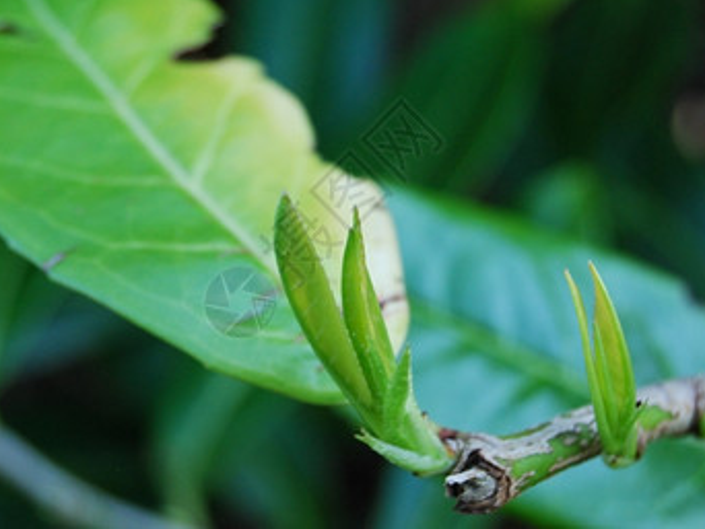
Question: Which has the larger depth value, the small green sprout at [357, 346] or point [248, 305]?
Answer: Point [248, 305].

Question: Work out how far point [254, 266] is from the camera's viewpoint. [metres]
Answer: 0.184 metres.

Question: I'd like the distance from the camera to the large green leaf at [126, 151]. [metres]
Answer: 0.198 metres.

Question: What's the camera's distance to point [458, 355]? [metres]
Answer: 0.224 metres.

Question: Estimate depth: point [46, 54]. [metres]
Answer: 0.212 metres.

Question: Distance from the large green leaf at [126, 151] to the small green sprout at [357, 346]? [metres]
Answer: 0.060 metres.

